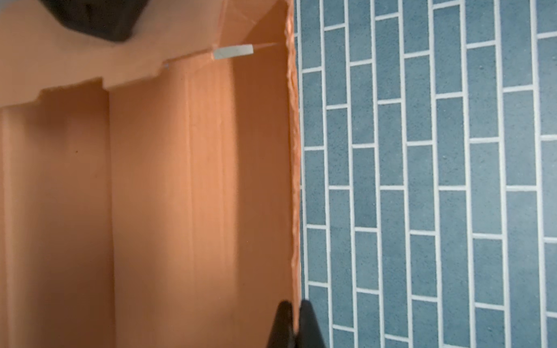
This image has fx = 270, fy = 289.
Query: Would you say the point at (7, 198) lies more than 24 centimeters from where the camera is? Return a boolean.
Result: False
Query: In this picture, how far from the camera is the point at (68, 162)? No need to be exact.
Result: The point at (68, 162) sits about 14 centimeters away.
Query: Distance of the point at (447, 13) from the lens? No need to be exact.
Result: 38 centimeters from the camera.
Query: Could you estimate how far the point at (40, 76) is from the camera? No need to be exact.
Result: It's roughly 9 centimeters from the lens.
Query: Is distance camera to the point at (541, 245) smaller than 20 centimeters? Return a boolean.
Result: False
Query: what is distance of the point at (366, 181) to the camera
No need to be exact.
Result: It's about 44 centimeters away.
Query: From the camera, how far is the point at (433, 304)? No need to be exact.
Result: About 41 centimeters.
Query: Distance, the point at (7, 198) to the point at (366, 181)? No need to be exact.
Result: Somewhere around 41 centimeters.
